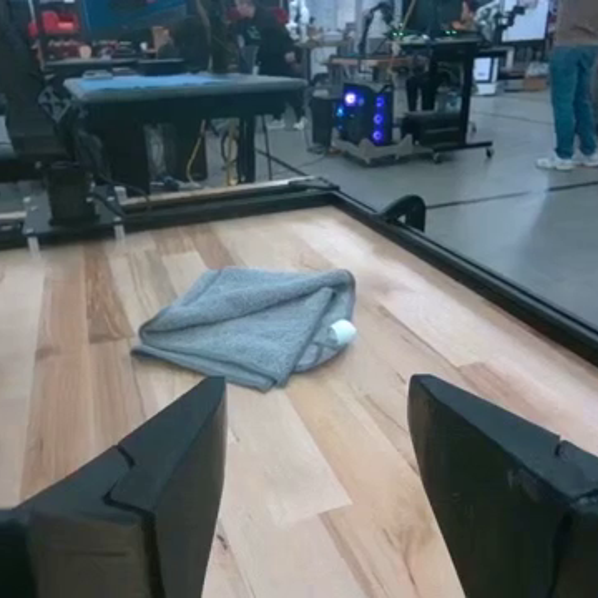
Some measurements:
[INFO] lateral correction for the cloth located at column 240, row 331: Left.
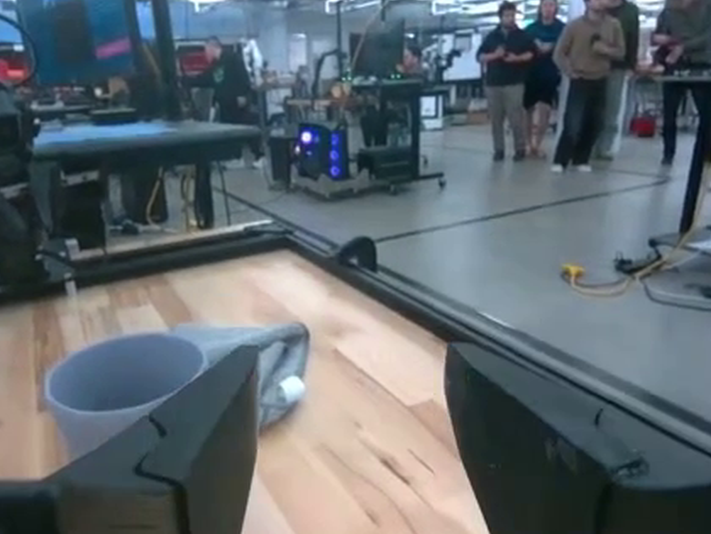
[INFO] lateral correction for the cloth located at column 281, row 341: Left.
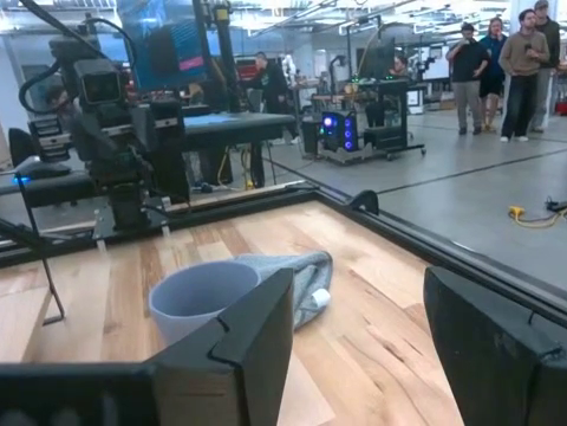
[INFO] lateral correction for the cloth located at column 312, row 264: Left.
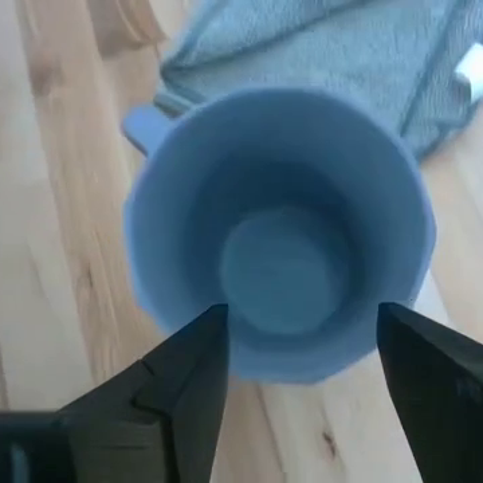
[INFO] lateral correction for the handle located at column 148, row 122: Left.
